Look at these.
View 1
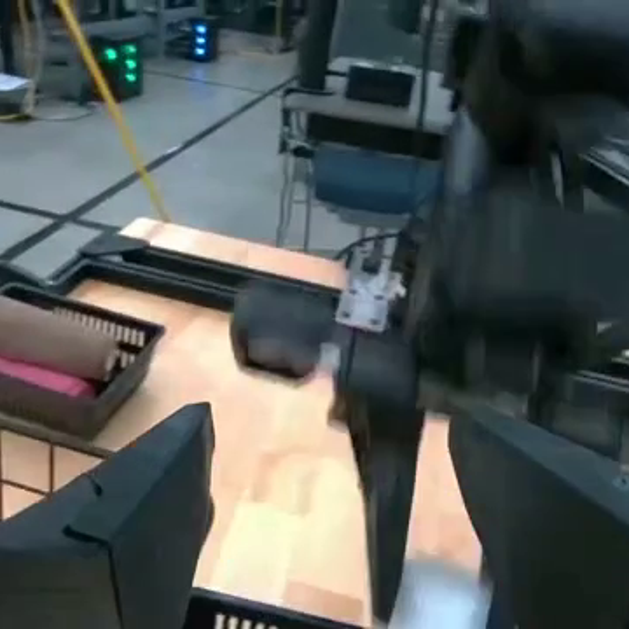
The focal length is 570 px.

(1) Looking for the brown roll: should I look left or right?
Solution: Left
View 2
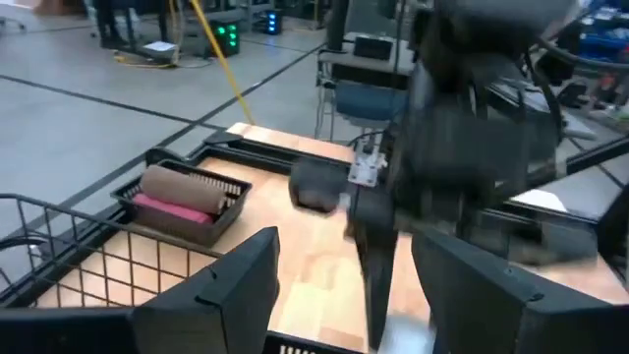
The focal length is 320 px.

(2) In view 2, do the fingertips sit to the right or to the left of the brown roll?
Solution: Right
